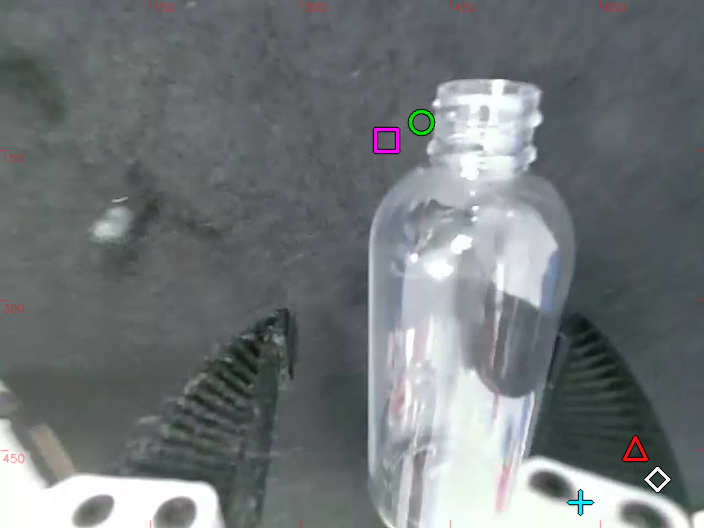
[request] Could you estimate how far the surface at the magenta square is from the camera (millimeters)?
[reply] Approximately 117mm.
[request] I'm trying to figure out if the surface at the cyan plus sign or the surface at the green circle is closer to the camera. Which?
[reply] The surface at the cyan plus sign.
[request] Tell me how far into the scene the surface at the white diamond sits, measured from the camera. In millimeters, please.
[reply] Depth: 77mm.
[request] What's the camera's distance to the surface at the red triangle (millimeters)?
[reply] Looks like 83mm.
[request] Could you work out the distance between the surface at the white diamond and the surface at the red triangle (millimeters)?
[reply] The distance is about 7mm.
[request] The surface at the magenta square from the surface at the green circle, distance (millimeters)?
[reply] Somewhere around 9mm.
